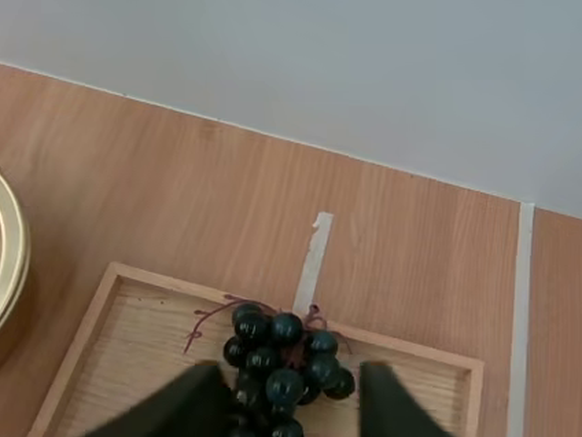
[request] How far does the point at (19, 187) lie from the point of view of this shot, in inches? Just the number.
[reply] 16.5
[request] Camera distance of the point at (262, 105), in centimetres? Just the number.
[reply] 42.7
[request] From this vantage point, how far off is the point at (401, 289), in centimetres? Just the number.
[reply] 39.6
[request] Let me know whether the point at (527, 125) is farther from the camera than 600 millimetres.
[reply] No.
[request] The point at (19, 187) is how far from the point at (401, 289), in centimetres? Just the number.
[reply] 29.5
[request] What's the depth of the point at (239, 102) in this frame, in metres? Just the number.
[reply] 0.432
